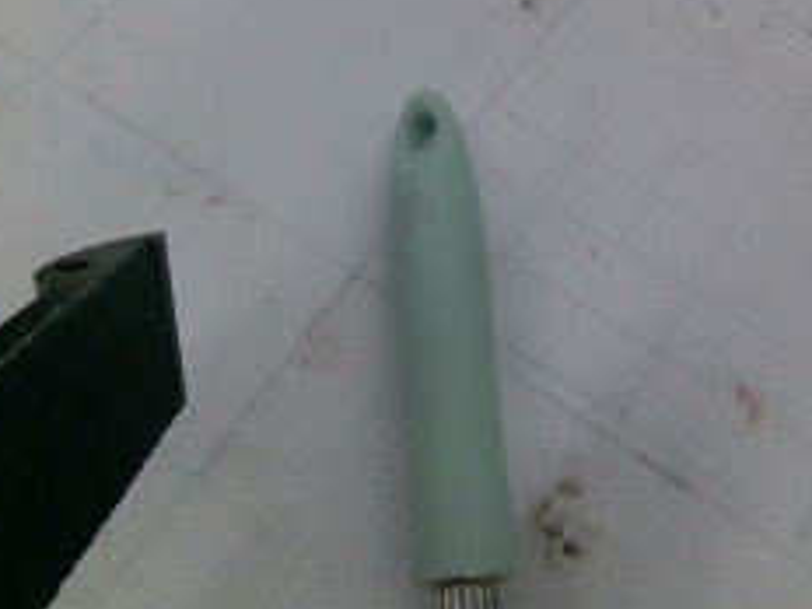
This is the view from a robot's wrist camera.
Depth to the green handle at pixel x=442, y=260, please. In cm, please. 19cm
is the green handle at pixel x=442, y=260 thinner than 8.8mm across No
